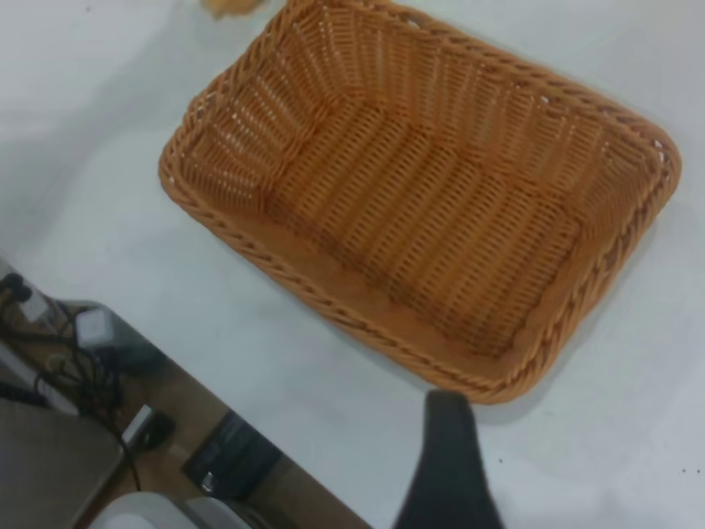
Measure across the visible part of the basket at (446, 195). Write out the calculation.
True size ≈ 28.2 cm
Edges: (227, 70), (605, 290)
Apparent size = √((605 − 227)² + (290 − 70)²) = 437 px
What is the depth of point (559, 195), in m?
0.466
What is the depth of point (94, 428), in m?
1.301
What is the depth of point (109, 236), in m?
0.555
